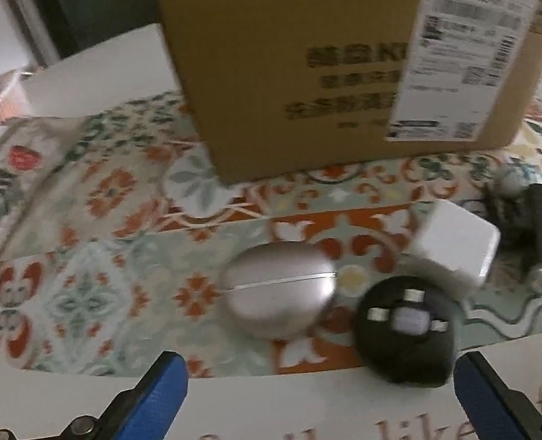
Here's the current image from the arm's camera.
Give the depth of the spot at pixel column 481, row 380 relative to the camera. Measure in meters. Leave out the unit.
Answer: 0.078
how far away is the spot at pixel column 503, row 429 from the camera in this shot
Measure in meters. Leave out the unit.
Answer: 0.060
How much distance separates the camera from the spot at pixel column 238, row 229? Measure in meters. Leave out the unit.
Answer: 0.226
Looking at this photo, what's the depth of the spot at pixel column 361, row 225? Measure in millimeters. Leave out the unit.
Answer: 212
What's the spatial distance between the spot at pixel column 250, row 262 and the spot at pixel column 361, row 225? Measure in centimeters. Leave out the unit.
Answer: 7.8
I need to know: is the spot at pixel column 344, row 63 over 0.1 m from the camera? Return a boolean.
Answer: true
